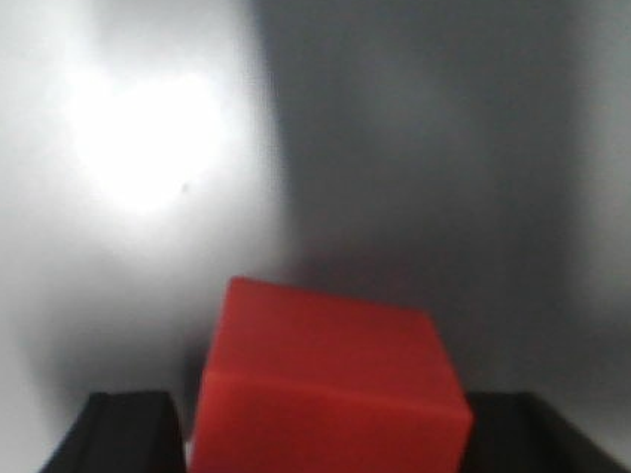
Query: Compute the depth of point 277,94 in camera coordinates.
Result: 12.3 centimeters
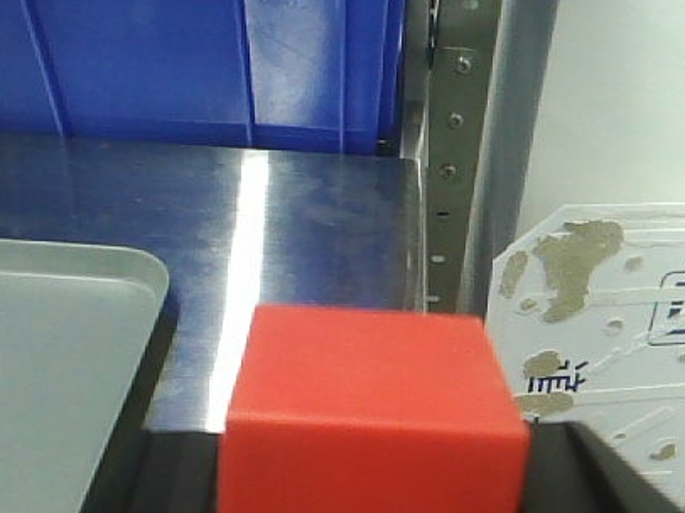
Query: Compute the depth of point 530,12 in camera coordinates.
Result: 77.8 centimeters
